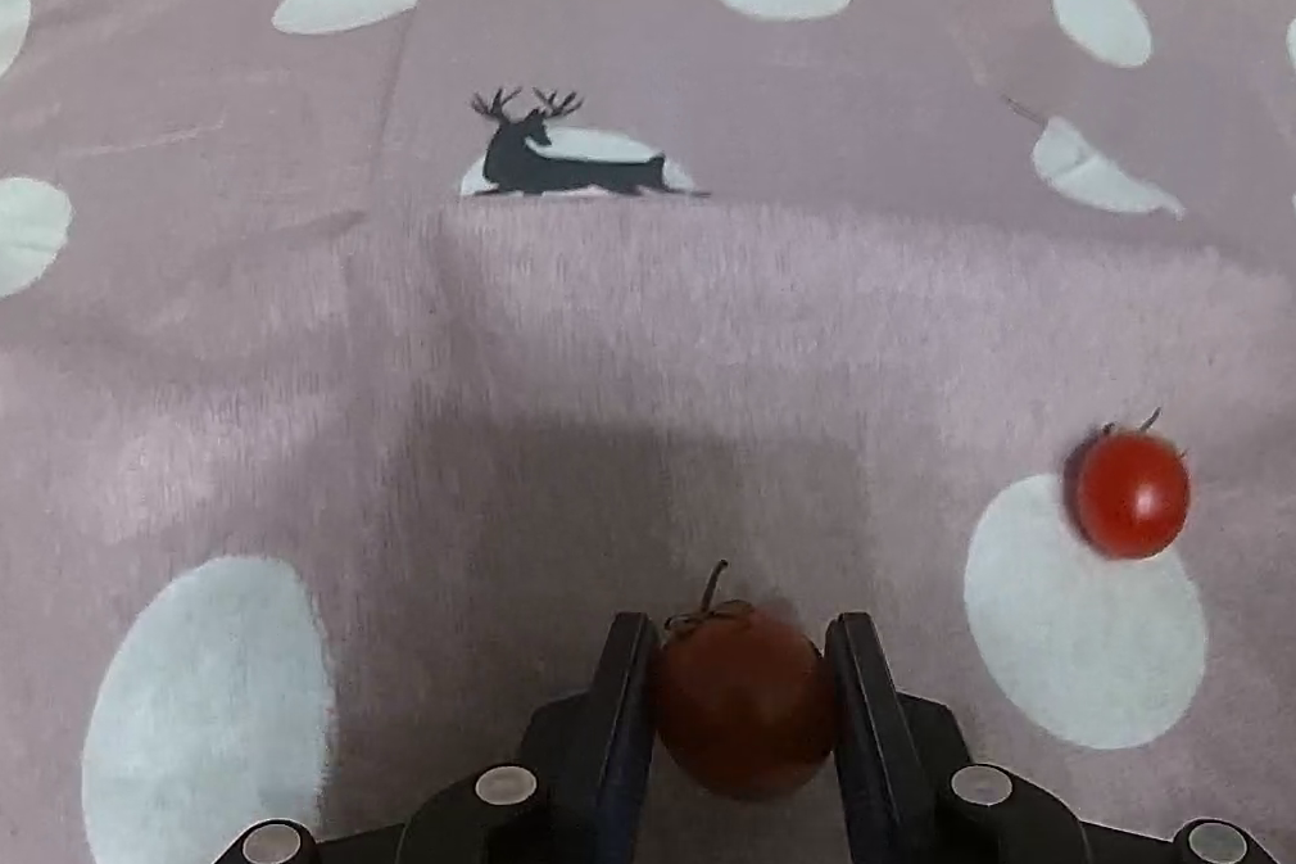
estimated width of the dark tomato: 2.9 cm
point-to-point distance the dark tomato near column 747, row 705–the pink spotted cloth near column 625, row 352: 9.0 cm
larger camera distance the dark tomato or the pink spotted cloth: The pink spotted cloth
